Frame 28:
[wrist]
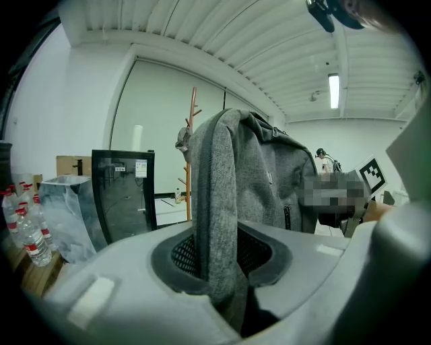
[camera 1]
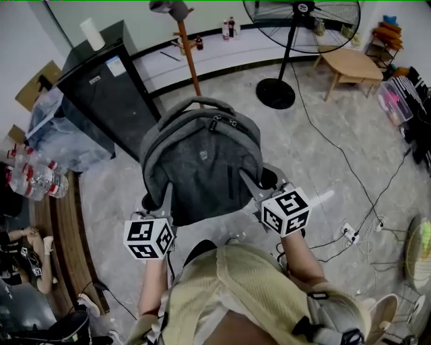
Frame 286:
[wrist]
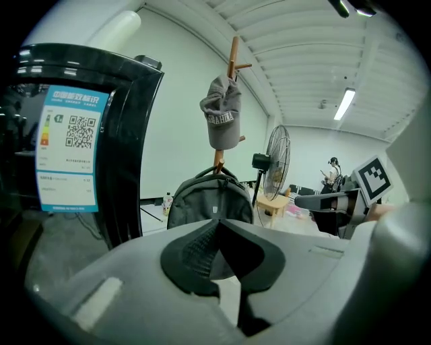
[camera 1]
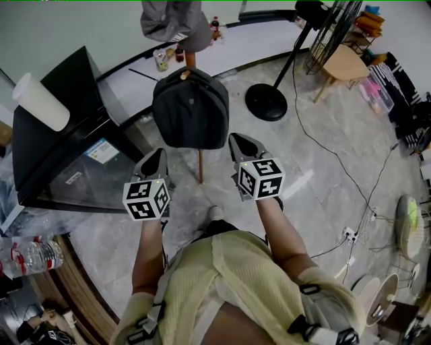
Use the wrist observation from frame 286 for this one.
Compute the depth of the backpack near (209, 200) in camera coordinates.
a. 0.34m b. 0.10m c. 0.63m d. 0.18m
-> a. 0.34m
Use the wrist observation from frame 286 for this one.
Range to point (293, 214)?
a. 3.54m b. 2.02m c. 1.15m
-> b. 2.02m
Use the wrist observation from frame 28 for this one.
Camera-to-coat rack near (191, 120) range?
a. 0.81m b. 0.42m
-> a. 0.81m
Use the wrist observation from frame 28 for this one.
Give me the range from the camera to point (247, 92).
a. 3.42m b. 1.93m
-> b. 1.93m
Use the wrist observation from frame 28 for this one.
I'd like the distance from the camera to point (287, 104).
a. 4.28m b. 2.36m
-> b. 2.36m
